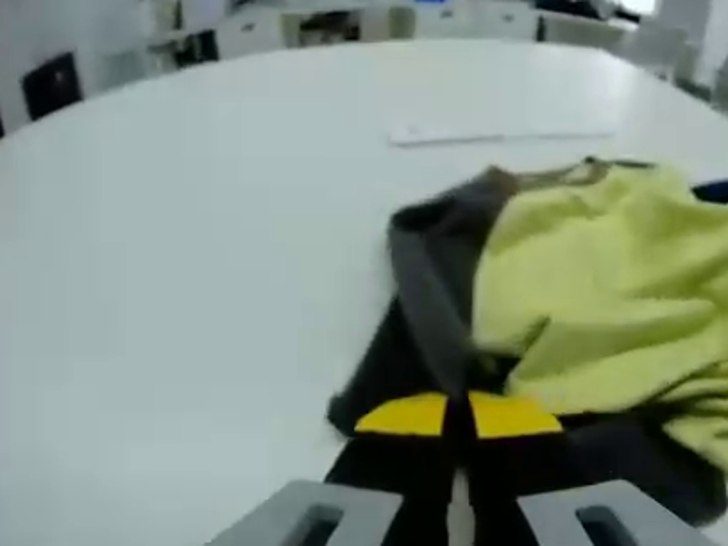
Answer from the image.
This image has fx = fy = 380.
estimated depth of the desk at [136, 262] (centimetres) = 28.0
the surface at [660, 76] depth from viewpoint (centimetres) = 165.9
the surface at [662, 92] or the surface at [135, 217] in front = surface at [135, 217]
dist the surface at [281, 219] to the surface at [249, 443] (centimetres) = 18.0
